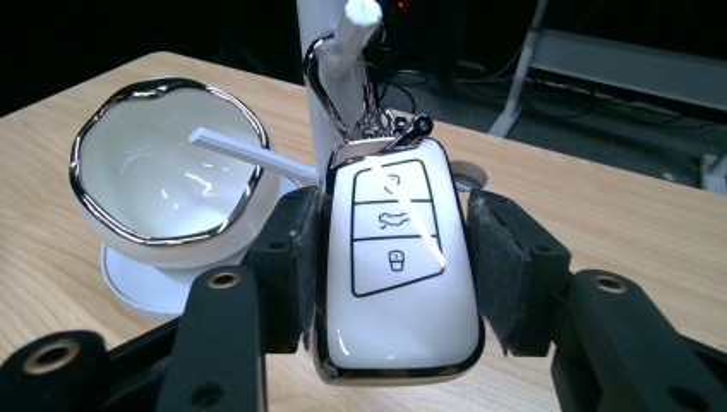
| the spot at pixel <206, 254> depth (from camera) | 244 mm |
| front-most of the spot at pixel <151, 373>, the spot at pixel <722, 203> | The spot at pixel <151, 373> |
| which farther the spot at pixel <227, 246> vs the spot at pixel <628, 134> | The spot at pixel <628, 134> |
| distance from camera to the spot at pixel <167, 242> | 225 mm |
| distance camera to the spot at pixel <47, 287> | 286 mm |
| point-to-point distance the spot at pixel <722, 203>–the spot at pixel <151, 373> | 462 mm |
